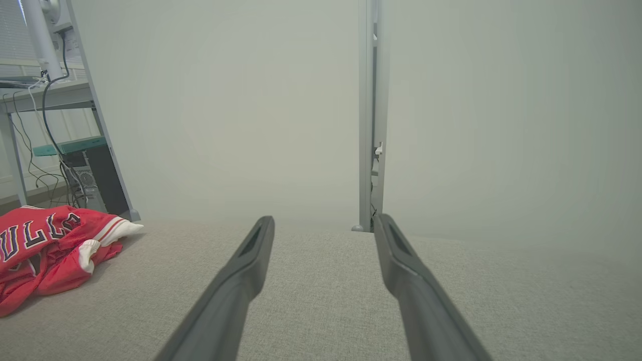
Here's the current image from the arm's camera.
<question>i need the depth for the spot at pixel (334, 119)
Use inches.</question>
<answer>27</answer>
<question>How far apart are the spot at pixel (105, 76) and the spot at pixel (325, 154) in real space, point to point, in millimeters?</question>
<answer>828</answer>
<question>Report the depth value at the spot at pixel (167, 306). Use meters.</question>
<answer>0.30</answer>
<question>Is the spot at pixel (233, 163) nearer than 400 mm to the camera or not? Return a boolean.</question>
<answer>False</answer>
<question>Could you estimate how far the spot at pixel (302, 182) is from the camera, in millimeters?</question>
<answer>778</answer>
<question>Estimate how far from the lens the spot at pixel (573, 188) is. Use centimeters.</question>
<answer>57</answer>
